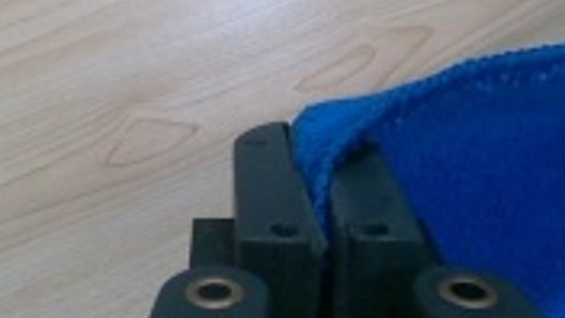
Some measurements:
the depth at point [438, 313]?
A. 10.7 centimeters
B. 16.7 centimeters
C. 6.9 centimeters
C

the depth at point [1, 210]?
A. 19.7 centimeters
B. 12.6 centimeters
A

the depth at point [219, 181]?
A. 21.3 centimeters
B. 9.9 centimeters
A

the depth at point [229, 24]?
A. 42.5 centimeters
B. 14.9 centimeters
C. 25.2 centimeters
C

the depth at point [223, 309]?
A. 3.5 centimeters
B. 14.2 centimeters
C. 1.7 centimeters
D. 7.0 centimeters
D

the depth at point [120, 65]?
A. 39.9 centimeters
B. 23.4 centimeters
B

